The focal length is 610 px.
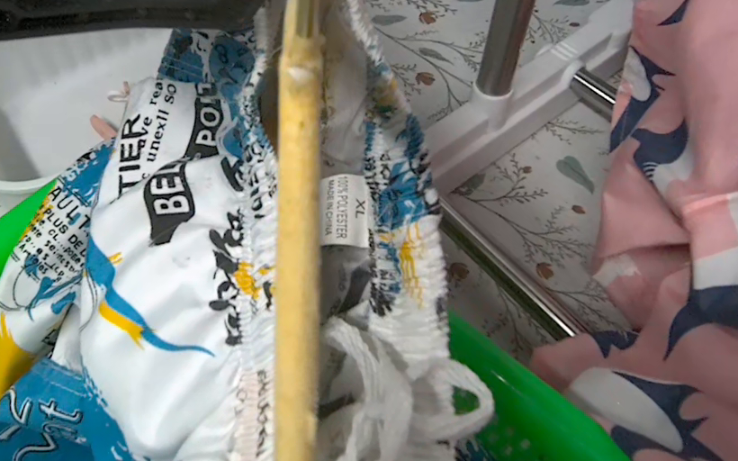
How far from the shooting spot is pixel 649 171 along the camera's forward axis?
0.303 meters

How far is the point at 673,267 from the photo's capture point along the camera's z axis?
12.61 inches

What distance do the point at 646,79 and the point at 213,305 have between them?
1.180 feet

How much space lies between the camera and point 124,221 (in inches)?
8.12

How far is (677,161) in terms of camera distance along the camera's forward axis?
12.15 inches

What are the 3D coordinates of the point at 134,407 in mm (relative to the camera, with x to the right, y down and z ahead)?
(-74, 51, 188)

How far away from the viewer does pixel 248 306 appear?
17.7cm

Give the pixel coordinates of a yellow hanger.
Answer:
[297, 244]

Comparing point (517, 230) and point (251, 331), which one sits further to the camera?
point (517, 230)

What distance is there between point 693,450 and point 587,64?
0.956 ft

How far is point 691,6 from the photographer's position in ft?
0.996

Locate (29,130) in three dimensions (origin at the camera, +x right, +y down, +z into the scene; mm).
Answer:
(-252, -70, 417)

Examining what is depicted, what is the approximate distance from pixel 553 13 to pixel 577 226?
0.219 m

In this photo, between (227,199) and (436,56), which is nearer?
(227,199)

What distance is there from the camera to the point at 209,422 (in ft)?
0.567

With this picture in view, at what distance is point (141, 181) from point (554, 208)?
296mm

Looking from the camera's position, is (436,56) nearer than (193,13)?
No

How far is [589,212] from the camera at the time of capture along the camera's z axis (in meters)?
0.422
